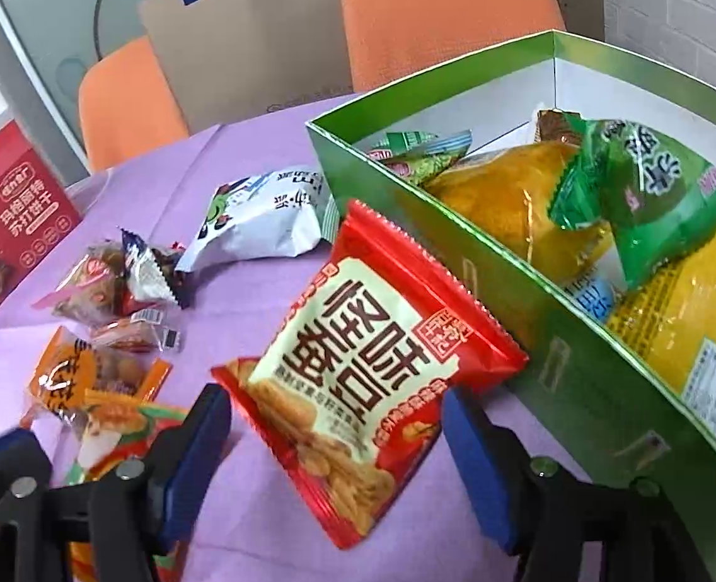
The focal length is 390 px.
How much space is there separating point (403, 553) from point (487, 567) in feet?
0.10

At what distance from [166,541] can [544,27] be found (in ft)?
2.29

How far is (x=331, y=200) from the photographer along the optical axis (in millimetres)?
216

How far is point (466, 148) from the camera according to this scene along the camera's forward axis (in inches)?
6.54

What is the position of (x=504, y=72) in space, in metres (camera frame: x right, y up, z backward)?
(0.099, 0.143, -0.214)

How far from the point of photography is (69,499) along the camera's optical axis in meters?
0.06

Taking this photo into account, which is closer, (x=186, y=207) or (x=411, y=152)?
(x=411, y=152)

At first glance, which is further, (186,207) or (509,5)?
(509,5)

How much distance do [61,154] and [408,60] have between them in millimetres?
1376

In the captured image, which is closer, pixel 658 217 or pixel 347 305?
pixel 658 217

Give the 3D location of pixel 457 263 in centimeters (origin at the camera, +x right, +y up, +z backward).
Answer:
(3.1, 0.9, -11.9)

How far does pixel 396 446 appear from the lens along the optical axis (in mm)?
118

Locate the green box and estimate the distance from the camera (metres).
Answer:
(573,350), 0.085 metres

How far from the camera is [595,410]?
0.09 m

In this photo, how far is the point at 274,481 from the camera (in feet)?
0.45

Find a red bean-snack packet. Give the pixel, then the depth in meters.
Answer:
(371, 369), 0.124 meters

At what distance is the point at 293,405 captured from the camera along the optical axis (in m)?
0.12

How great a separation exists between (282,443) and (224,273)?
12.8cm

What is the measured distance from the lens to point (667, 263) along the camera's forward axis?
0.287 feet
